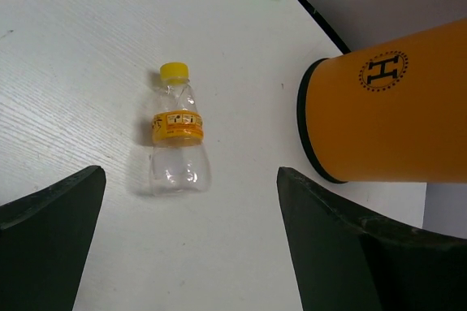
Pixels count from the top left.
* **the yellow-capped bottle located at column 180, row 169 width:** 5 centimeters
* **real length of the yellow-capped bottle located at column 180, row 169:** 14 centimeters
